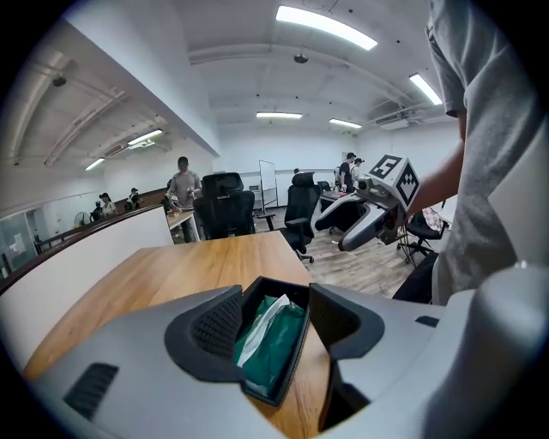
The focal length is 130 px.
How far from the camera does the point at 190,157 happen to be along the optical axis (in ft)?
12.825

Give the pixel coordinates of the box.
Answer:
(282, 379)

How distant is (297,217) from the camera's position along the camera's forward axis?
1530 mm

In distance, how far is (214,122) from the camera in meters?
3.103

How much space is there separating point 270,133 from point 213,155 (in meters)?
2.181

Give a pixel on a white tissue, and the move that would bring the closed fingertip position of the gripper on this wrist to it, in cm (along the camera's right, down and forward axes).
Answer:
(262,321), offset (-2.7, 11.1, 6.7)

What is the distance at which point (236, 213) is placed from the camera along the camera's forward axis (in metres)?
1.123

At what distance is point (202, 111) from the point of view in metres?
2.148

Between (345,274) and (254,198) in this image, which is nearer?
(254,198)

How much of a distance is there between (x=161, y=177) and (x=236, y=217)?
500.0 centimetres

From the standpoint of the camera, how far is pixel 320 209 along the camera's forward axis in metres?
2.812

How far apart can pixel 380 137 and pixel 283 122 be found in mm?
3729

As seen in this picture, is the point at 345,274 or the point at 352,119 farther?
the point at 352,119

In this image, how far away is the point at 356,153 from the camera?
16.011ft

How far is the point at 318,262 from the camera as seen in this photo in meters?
1.648

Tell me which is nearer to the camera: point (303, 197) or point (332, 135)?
point (303, 197)

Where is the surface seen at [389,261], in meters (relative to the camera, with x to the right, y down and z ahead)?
(1.567, 0.570, 1.388)

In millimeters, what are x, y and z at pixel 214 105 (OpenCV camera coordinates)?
(-1712, -3242, 2726)

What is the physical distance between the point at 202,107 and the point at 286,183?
3.583 m
